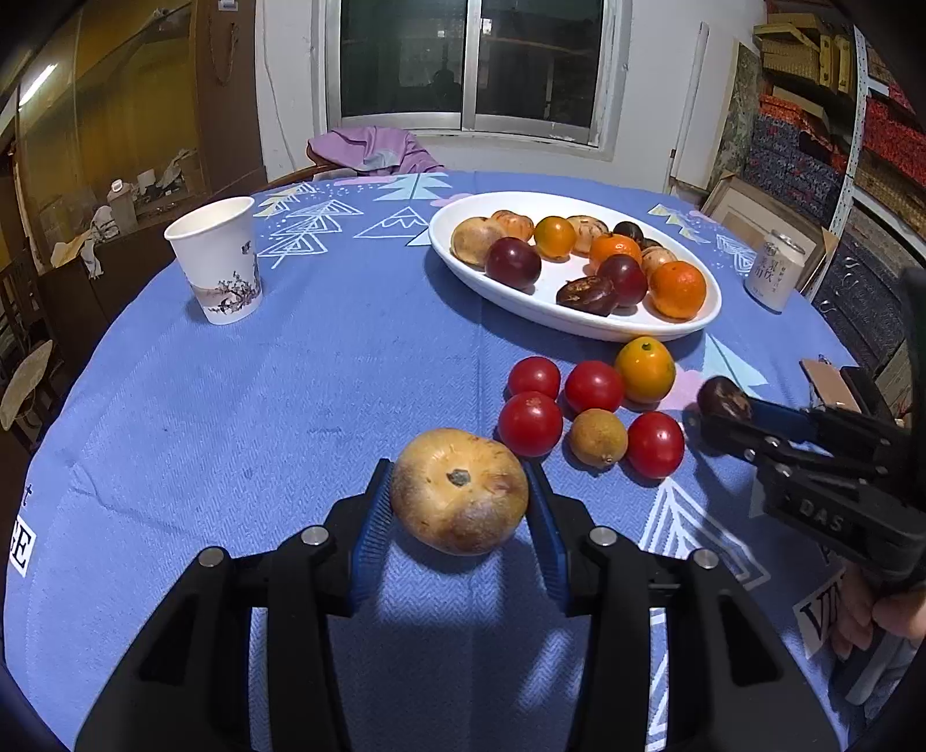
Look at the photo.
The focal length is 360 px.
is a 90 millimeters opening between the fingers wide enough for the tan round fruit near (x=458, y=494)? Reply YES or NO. YES.
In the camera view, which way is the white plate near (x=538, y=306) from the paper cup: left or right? Right.
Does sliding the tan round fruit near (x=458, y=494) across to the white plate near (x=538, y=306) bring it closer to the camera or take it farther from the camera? Farther.
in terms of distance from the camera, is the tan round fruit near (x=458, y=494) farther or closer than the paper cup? Closer.
